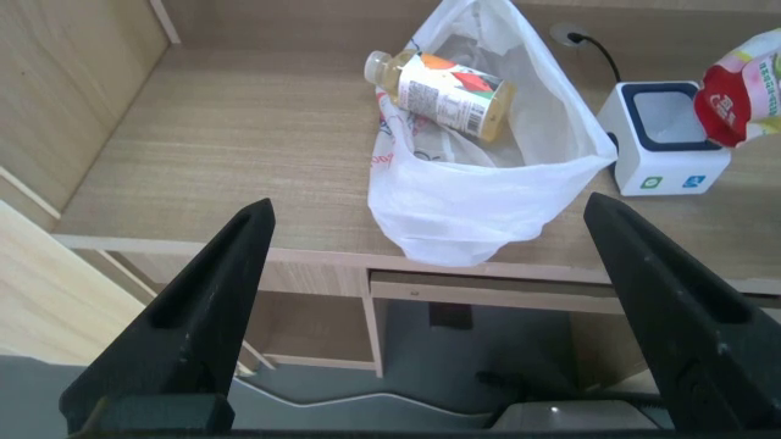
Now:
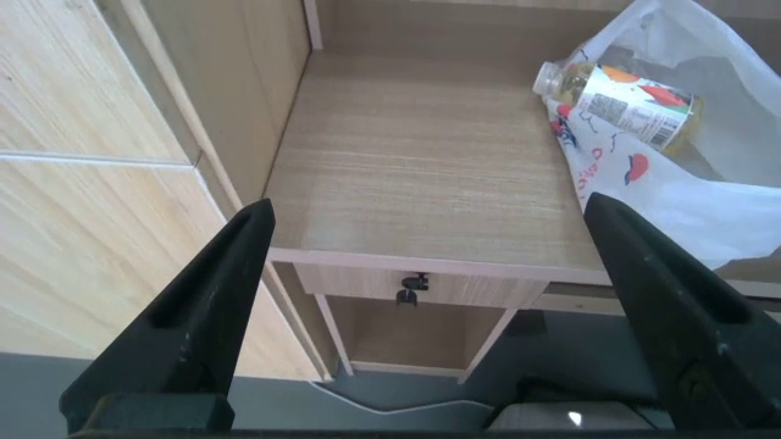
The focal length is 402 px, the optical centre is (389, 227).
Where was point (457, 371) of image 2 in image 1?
[370, 364]
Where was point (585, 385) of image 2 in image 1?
[506, 379]
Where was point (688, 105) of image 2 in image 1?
[494, 91]
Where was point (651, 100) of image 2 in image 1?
[459, 86]
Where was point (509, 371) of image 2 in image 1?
[431, 364]
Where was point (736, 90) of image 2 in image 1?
[533, 76]
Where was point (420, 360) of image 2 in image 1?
[333, 353]
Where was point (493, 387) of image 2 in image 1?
[413, 380]
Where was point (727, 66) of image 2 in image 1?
[526, 52]
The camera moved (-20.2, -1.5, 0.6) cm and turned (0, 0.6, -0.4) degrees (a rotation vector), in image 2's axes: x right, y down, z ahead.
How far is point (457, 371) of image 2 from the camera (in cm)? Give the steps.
Match in image 1: (370, 364)
Lens distortion: small
Corrected for the turn = (370, 364) rotated by (0, -0.6, 0.4) degrees = (365, 364)
Parallax in x = 365 - 457 = -92 px
Pixels from centre = 365 - 389 = -24 px
Depth = (focal length * move right - pixels from centre * move ahead) / parallax = (402 * (-20.2) - (-24) * 0.6) / (-92) = (-8120.4 - (-14.4)) / (-92) = -8106 / (-92) = 88.1 cm
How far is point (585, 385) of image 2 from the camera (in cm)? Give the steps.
Match in image 1: (506, 379)
Lens distortion: small
Corrected for the turn = (506, 379) rotated by (0, -0.6, 0.4) degrees = (500, 379)
Parallax in x = 500 - 585 = -85 px
Pixels from centre = 500 - 389 = 111 px
Depth = (focal length * move right - pixels from centre * move ahead) / parallax = (402 * (-20.2) - 111 * 0.6) / (-85) = (-8120.4 - 66.6) / (-85) = -8187 / (-85) = 96.3 cm
